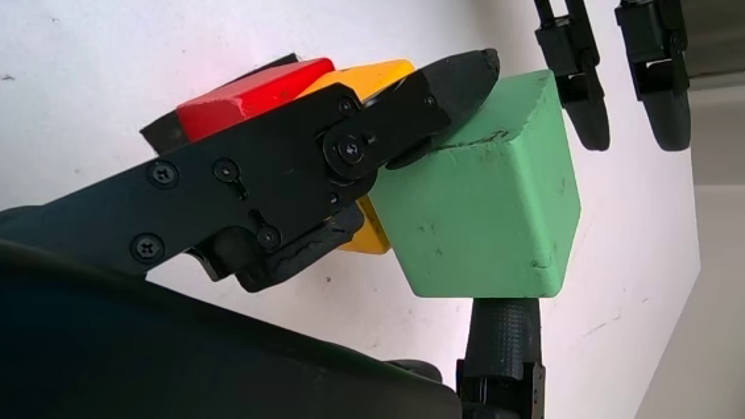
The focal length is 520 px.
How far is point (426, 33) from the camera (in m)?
0.328
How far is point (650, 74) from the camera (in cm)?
25.7
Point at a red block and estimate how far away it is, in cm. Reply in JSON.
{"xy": [255, 95], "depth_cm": 19.0}
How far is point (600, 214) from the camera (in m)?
0.575
